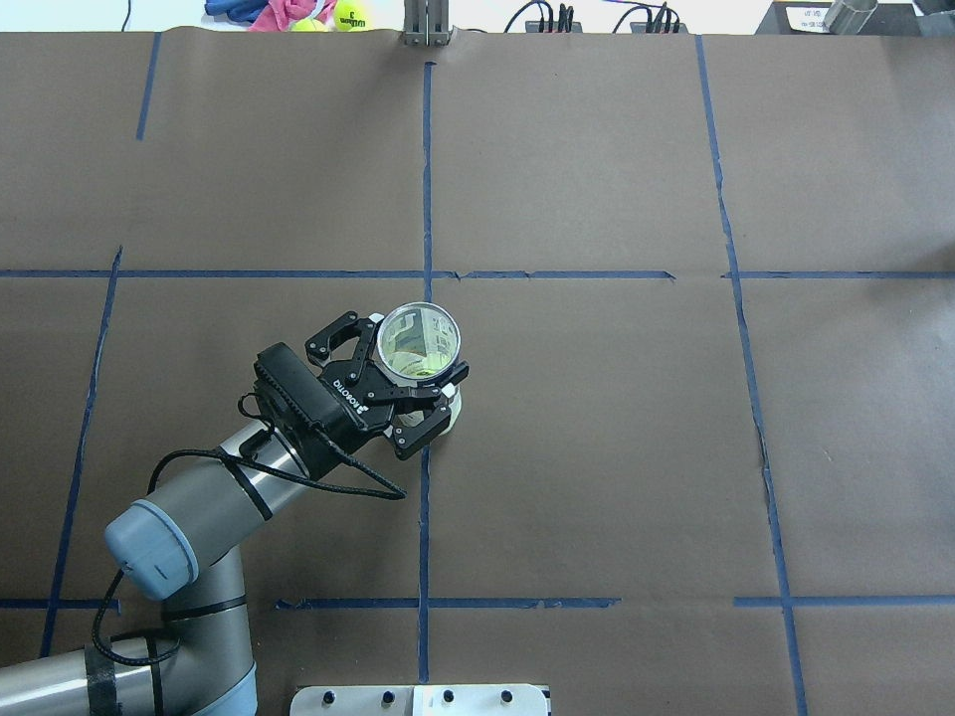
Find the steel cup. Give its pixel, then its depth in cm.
(844, 17), 107.9 cm
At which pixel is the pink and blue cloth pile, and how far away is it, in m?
(261, 15), 1.165 m
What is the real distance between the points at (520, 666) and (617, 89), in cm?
78.1
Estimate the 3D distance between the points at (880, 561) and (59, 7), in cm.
148.2
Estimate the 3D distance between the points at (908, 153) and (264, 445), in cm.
96.8
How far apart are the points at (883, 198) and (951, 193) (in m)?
0.10
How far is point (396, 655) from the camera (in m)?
0.74
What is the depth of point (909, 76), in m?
1.02
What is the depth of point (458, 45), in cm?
102.6
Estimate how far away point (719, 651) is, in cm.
73.9
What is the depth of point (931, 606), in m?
0.76
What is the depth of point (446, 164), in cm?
95.8
